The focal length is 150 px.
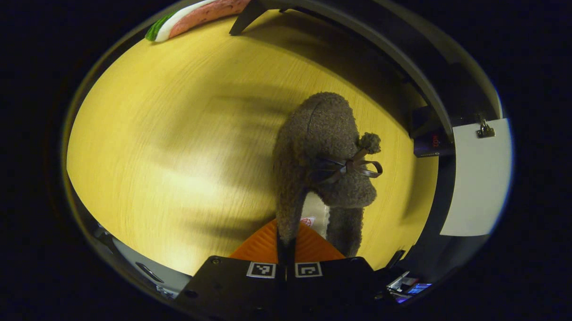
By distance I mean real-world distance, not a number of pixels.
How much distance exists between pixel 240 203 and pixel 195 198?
48 millimetres

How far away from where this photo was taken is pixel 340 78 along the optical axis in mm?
202

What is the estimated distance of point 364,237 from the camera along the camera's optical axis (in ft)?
0.713

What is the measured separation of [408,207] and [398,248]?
0.171 metres

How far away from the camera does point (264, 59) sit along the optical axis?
0.525 ft

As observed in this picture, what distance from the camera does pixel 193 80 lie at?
130mm

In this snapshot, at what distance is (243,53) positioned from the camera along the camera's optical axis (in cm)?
15.0

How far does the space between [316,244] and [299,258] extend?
22 mm

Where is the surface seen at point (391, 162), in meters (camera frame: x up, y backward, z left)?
(-0.005, -0.240, -0.201)

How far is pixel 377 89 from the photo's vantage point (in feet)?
0.781

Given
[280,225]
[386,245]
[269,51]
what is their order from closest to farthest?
1. [280,225]
2. [269,51]
3. [386,245]

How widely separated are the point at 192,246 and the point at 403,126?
0.457m

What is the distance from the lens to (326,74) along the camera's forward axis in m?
0.192

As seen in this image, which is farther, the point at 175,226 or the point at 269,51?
the point at 269,51

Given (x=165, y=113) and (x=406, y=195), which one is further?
(x=406, y=195)

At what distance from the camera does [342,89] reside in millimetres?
201

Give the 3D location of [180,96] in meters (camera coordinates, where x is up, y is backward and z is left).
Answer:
(0.082, -0.126, 0.120)

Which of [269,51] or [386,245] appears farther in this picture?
[386,245]

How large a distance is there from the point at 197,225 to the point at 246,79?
0.195 m

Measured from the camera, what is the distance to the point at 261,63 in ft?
0.519

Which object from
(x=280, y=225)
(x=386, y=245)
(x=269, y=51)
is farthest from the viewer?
(x=386, y=245)

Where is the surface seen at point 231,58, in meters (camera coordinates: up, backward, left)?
(0.150, -0.145, 0.071)

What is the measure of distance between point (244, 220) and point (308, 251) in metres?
0.083
